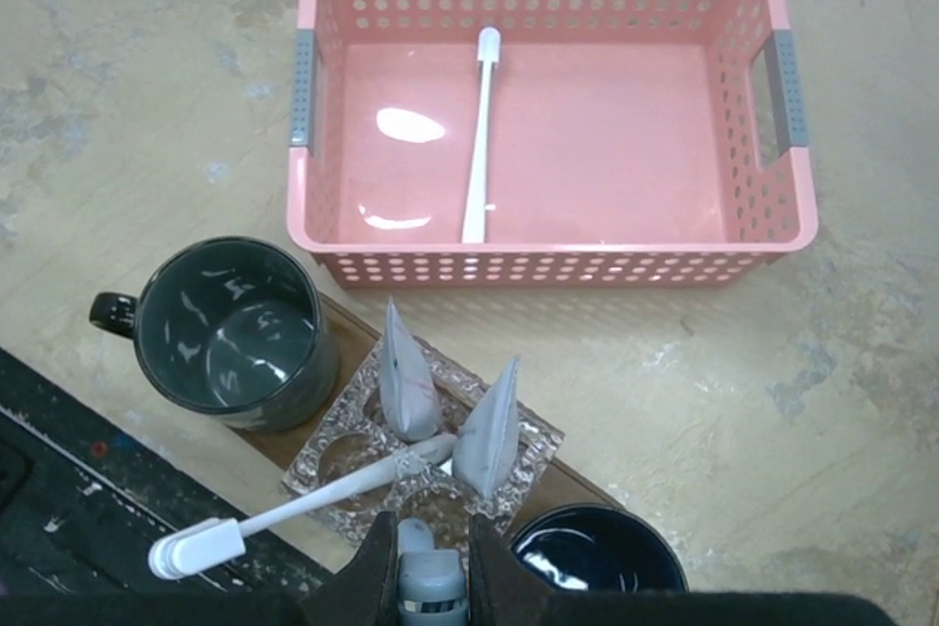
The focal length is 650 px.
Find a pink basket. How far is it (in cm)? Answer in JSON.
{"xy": [552, 268], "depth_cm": 39.7}
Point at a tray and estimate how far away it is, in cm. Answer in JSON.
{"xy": [350, 332], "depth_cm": 40.0}
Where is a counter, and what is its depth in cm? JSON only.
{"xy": [31, 149], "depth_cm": 45.9}
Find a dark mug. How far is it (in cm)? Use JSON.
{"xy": [304, 373], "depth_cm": 31.3}
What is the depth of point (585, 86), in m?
0.47
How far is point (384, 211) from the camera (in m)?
0.45
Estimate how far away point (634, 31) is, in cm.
46.7
